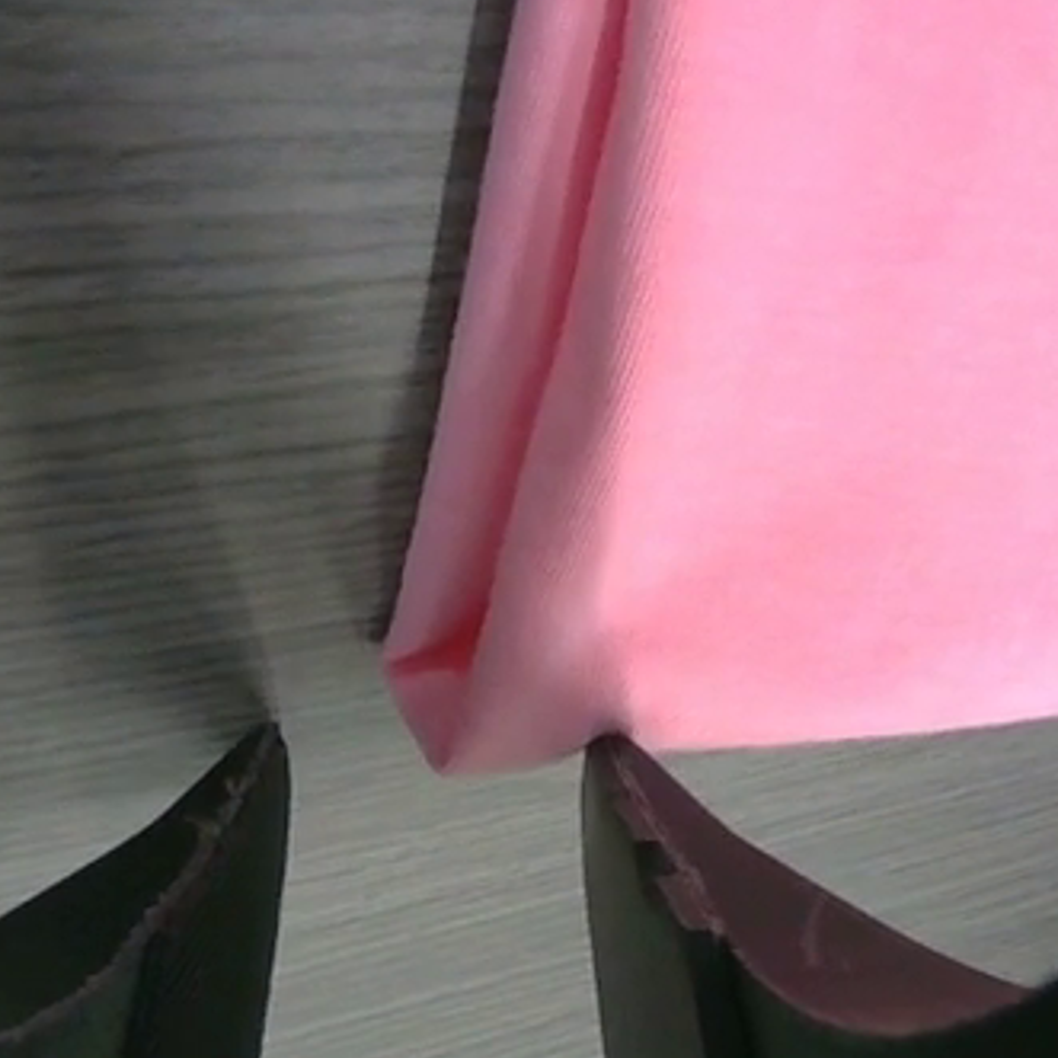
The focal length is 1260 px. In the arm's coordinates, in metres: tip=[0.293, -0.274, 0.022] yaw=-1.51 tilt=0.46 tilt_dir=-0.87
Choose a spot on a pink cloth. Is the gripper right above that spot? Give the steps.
Pink cloth: pixel (973, 337)
Going straight down, the gripper lands at: (441, 755)
Error right in the picture ~ 0.062 m
Error up in the picture ~ 0.045 m
Picture right, in the arm's axes = (cos(yaw), sin(yaw)) = (cos(-1.51), sin(-1.51)) = (0.061, -0.998)
Picture up, in the arm's axes = (-sin(yaw), cos(yaw)) = (0.998, 0.061)
Move = error right * picture right + error up * picture up = 0.062 * (0.061, -0.998) + 0.045 * (0.998, 0.061) = (0.049, -0.059) m
Goal = tip + move = (0.293, -0.274) + (0.049, -0.059) = (0.342, -0.333) m
Length of the move = sqrt(0.049**2 + (-0.059)**2) = 0.077 m
Lined up (within 0.02 m)? 0.077 >= 0.02, so no
